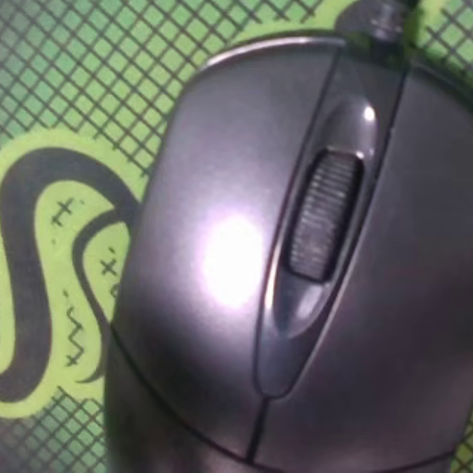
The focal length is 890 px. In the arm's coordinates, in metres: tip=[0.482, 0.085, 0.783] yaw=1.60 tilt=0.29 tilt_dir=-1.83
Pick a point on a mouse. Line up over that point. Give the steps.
Mouse: pixel (320, 268)
Going straight down, the gripper lands at: (309, 314)
Offset right in the image ~ 0.000 m
Offset up in the image ~ 0.006 m
Image right, in the arm's axes = (cos(yaw), sin(yaw)) = (cos(1.60), sin(1.60)) = (-0.029, 1.000)
Image up, in the arm's axes = (-sin(yaw), cos(yaw)) = (-1.000, -0.029)
Move = offset right * image right + offset up * image up = 0.000 * (-0.029, 1.000) + 0.006 * (-1.000, -0.029) = (-0.006, 0.000) m
Target = tip + move = (0.482, 0.085) + (-0.006, 0.000) = (0.476, 0.085) m
Length of the move = sqrt((-0.006)**2 + 0.000**2) = 0.006 m
Lined up before the move (within 0.02 m)? 0.006 < 0.02, so yes
